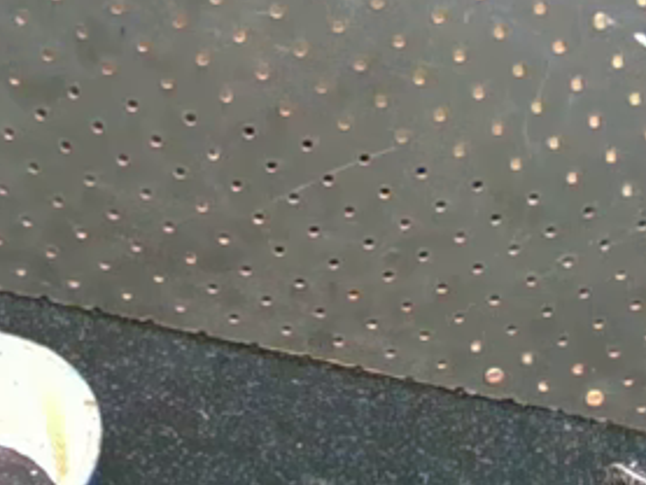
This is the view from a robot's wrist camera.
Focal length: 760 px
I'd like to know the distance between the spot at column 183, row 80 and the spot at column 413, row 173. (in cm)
11.0 cm
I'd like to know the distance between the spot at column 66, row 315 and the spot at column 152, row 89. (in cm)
12.0 cm
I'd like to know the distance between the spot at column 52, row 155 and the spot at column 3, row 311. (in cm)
8.1 cm
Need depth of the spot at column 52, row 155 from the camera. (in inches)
The depth is 13.4 in.
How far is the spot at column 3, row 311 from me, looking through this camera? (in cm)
35.4 cm from the camera.
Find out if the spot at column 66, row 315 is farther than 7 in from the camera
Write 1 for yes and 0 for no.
1
